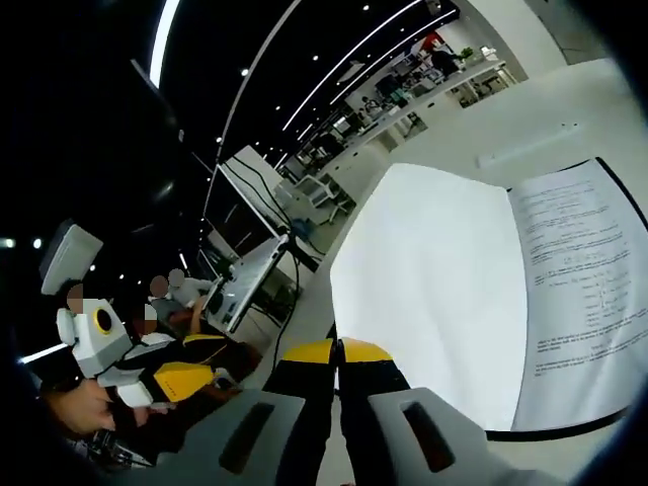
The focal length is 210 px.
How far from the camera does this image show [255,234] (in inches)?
21.08

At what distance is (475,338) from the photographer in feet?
0.49

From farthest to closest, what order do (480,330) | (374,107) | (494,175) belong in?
(374,107)
(494,175)
(480,330)

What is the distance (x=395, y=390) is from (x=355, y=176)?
280.9 centimetres

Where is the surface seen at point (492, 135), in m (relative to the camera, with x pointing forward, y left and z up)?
(0.365, -0.398, 0.281)

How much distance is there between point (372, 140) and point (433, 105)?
94.4cm

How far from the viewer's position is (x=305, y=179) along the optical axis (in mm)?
3203

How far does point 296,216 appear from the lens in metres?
3.95

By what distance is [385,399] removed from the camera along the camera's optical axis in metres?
0.06

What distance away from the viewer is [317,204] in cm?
333.3

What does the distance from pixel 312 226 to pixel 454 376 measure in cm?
394.6

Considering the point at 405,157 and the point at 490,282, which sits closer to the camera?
the point at 490,282

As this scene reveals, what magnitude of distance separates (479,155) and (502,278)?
0.35m

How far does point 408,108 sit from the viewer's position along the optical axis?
210.3cm

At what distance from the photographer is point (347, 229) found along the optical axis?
0.64 m

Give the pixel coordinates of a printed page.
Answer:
(582, 285)

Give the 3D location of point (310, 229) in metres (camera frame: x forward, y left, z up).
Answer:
(4.034, 0.426, 0.348)

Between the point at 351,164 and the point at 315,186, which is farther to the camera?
the point at 315,186
